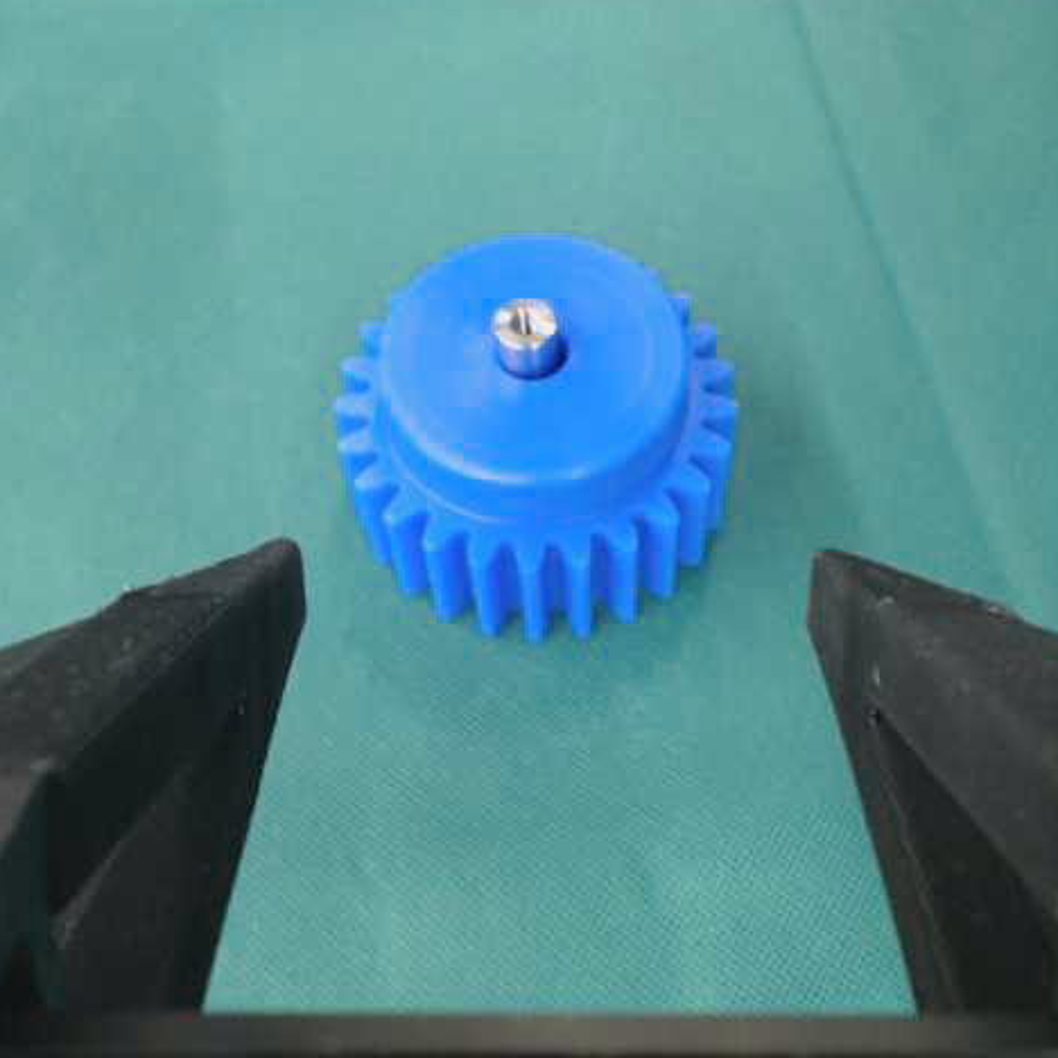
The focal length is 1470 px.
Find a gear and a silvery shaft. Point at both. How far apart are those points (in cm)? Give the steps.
Gear: pixel (539, 426), depth: about 26.9 cm
Silvery shaft: pixel (523, 322), depth: about 27.5 cm
Offset in the image plane: about 2.0 cm
Depth offset = 27.5 - 26.9 = 0.6 cm
Total distance = sqrt(offset in the image plane^2 + depth offset^2) = sqrt(2.0^2 + 0.6^2) = 2.1 cm
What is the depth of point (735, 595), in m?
0.300
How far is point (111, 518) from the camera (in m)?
0.313
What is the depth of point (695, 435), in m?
0.284
